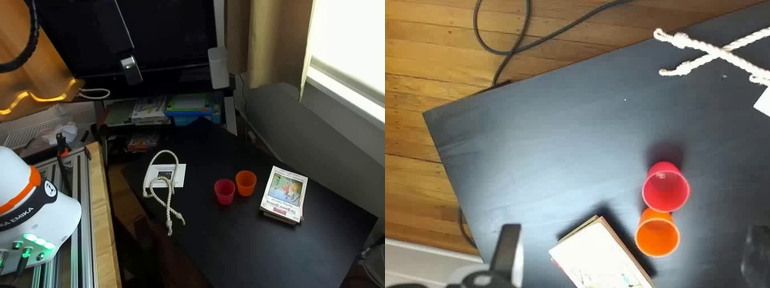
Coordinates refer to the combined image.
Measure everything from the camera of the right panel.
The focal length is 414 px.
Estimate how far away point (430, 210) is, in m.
1.54
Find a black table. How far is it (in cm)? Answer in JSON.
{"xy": [529, 163], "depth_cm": 81.7}
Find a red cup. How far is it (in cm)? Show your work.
Location: (665, 187)
Edges: (645, 179), (688, 197)
Size in the image = sqrt((688 - 645)^2 + (197 - 179)^2) = 47 px
Real size: about 8.5 cm
Distance from the camera = focal length * real size / size in the image = 414 * 8.5 / 47 = 74.9 cm
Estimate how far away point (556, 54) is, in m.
1.27
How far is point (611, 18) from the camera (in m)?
1.20
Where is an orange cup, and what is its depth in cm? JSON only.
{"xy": [657, 236], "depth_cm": 76.9}
